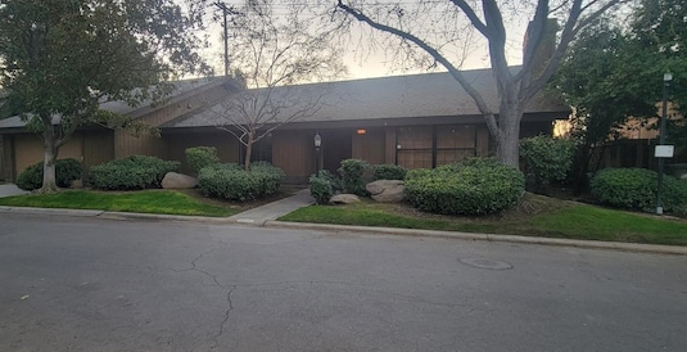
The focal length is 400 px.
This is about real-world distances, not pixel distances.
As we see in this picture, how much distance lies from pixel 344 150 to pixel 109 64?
9.04m

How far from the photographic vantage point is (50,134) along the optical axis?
43.7ft

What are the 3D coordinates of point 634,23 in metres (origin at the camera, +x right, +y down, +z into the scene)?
(8.09, -4.23, 11.63)

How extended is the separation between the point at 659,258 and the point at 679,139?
5785mm

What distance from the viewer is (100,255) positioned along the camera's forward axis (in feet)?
20.0

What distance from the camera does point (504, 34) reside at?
9.98m

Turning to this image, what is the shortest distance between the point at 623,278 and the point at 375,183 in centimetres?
676

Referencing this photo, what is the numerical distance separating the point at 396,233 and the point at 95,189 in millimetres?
11650

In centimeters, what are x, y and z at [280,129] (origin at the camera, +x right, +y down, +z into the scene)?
(-257, -189, 1595)

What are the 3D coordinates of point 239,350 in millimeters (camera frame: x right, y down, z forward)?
(-844, 1406, 3130)

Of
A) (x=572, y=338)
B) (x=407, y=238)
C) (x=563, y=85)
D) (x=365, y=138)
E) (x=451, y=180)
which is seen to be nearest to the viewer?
(x=572, y=338)

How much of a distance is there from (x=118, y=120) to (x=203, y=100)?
20.7 ft

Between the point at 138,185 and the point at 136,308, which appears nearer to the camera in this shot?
the point at 136,308

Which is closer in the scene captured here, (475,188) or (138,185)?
(475,188)

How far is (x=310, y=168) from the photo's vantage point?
16610mm

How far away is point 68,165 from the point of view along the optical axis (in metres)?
15.2

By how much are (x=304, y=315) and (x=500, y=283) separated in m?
2.63

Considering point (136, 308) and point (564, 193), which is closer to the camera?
point (136, 308)

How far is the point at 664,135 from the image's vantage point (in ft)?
30.6

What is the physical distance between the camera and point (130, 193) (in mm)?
12558

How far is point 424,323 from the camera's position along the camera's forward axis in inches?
148

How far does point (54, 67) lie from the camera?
10.8m

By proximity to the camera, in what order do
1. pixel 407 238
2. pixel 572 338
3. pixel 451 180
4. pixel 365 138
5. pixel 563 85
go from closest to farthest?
pixel 572 338
pixel 407 238
pixel 451 180
pixel 563 85
pixel 365 138
